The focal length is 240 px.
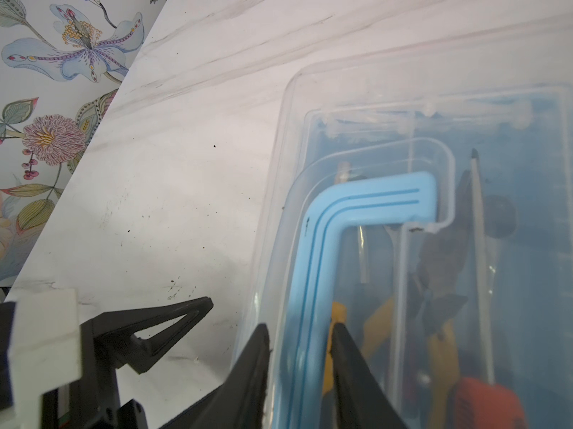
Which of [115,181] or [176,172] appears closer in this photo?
[176,172]

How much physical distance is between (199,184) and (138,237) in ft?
0.379

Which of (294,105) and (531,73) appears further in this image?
(294,105)

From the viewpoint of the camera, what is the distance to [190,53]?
40.2cm

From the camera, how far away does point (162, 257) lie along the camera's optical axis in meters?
0.317

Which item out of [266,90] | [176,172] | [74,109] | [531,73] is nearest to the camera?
[531,73]

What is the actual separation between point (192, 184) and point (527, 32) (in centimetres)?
37.5

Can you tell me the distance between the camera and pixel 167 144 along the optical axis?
0.368 m

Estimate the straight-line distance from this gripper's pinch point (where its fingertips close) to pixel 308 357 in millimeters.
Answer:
25

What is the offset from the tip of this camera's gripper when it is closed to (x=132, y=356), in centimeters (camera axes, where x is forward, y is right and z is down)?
(10.8, -12.6, 6.1)

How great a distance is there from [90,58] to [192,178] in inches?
15.05

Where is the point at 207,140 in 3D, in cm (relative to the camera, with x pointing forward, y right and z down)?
(33.2, -10.7, -9.6)

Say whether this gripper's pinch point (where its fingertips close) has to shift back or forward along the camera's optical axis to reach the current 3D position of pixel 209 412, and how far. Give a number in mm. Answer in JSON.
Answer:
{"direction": "back", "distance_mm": 36}

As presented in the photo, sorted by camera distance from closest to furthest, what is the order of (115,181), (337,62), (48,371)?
1. (48,371)
2. (337,62)
3. (115,181)

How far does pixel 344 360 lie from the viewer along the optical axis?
2.95 inches

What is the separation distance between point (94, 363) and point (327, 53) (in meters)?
0.341

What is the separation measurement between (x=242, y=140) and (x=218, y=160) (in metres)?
0.040

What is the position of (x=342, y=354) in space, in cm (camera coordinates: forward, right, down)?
(7.8, 1.8, 4.1)

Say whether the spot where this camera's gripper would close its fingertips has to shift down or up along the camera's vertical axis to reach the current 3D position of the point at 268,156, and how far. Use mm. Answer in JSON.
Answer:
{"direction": "up", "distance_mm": 111}

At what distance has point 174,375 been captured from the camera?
268mm

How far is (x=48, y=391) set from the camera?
124 mm

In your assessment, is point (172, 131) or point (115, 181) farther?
point (115, 181)

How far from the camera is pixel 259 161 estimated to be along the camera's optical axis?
28.5 centimetres

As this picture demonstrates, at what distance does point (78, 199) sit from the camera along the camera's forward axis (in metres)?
0.439

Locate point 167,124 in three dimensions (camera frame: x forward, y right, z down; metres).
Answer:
(0.381, -0.186, -0.132)

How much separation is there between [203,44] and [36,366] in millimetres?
432

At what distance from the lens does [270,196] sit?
0.874 ft
